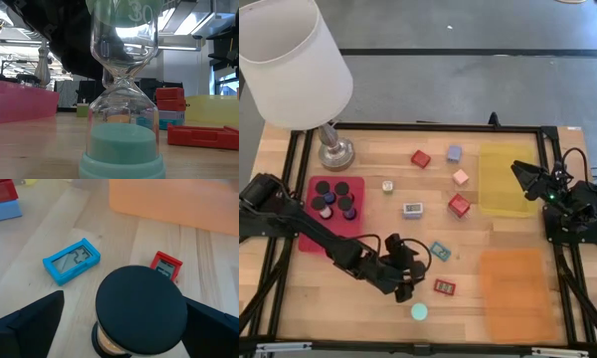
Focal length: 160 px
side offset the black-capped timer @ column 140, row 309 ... right: 1.0 cm
